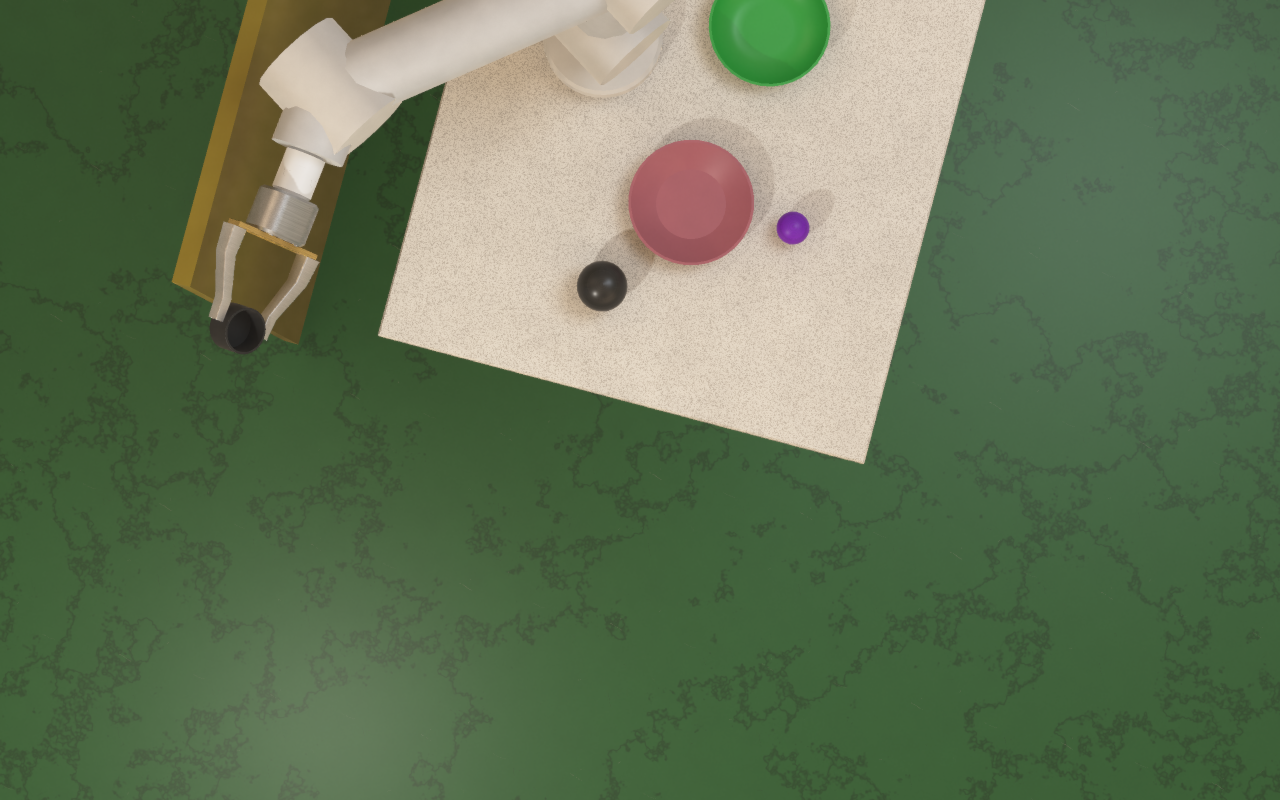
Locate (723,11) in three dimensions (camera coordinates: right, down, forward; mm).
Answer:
(94, -436, 3887)

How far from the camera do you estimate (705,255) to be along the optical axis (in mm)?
3872

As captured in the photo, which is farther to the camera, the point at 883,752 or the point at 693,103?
the point at 883,752

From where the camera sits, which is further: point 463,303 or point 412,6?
point 412,6

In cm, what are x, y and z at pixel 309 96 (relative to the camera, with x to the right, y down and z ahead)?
(-33.9, -31.2, 355.7)

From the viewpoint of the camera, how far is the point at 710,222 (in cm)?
388.8

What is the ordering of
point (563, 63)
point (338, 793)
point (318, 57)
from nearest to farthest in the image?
point (318, 57)
point (563, 63)
point (338, 793)

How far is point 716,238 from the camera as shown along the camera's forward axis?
3.882 meters

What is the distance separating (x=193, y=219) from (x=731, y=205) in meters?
0.622

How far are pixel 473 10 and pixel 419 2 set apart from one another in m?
1.282

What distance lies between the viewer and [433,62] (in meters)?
3.548

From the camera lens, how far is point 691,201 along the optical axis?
3.889 meters

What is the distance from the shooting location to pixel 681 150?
3.877m

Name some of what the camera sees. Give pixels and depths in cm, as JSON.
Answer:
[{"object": "ball", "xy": [792, 227], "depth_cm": 385.5}, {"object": "plate", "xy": [691, 202], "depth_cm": 388.9}]

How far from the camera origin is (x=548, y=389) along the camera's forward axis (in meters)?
4.780

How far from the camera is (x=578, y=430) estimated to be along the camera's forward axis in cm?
477.7

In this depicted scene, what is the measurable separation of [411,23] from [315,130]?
14.8 centimetres

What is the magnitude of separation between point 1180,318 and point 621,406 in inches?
30.76
